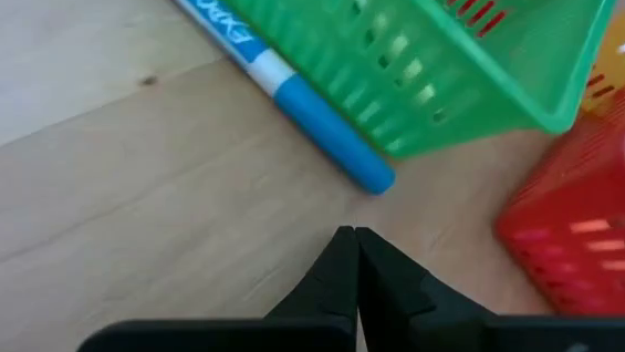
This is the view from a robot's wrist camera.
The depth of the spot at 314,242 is 11.0 cm.
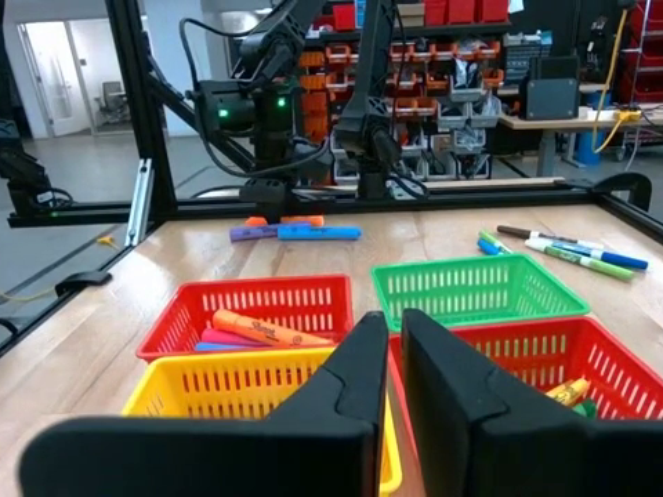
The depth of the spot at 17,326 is 47.9 cm.
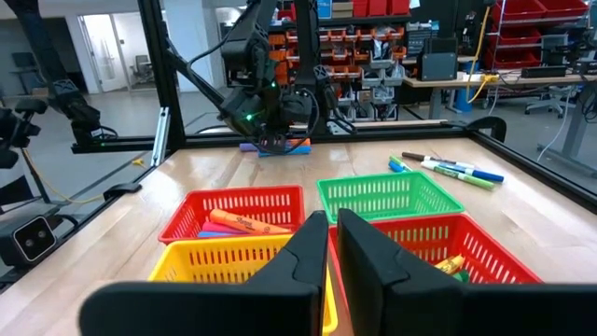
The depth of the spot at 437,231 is 32.4 cm.
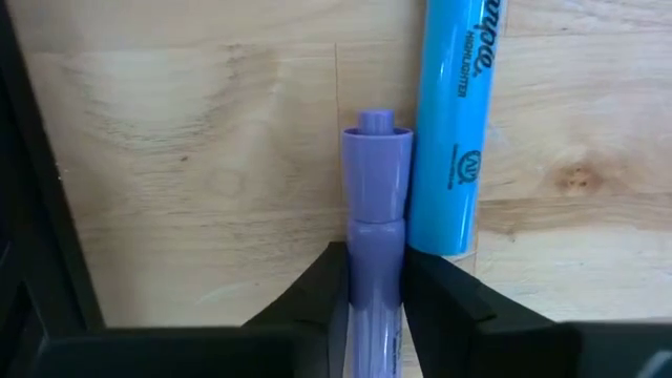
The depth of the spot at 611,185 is 9.5 cm.
